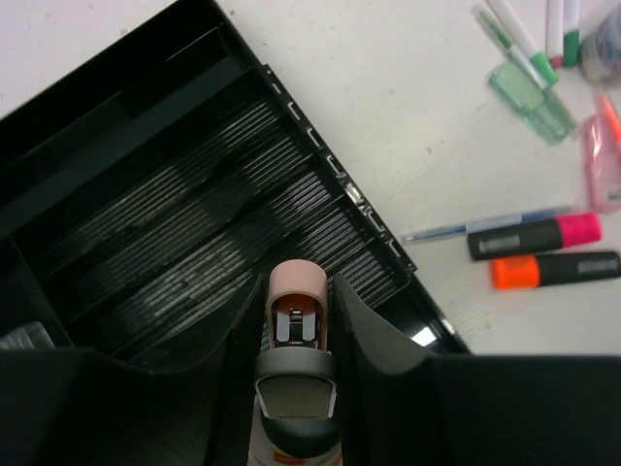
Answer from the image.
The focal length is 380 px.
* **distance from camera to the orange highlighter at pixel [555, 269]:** 307mm
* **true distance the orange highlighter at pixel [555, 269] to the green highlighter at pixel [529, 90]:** 157mm
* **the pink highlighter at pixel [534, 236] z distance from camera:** 311mm
